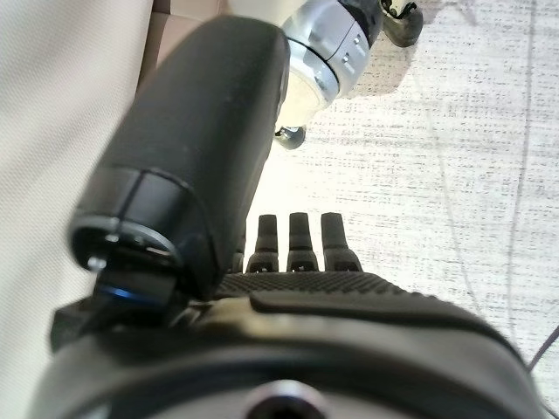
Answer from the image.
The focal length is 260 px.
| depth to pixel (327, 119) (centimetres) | 53.8 |
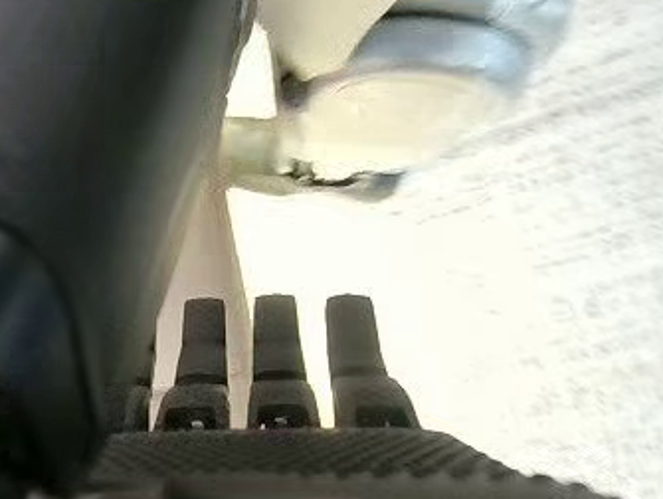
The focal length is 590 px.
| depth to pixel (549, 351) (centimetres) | 57.0 |
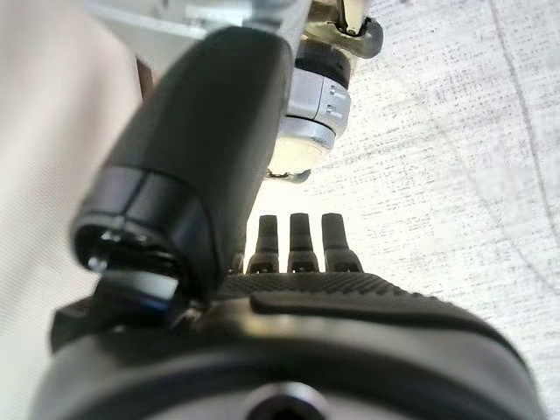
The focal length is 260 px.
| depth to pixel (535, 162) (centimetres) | 47.4 |
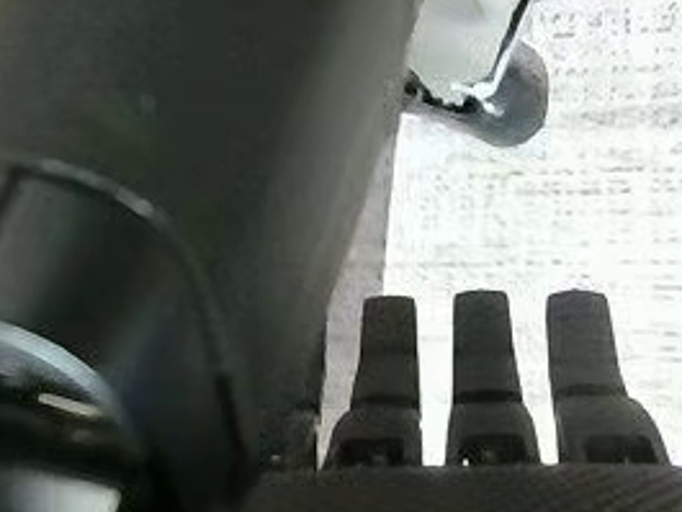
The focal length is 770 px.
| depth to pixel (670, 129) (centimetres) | 52.3 |
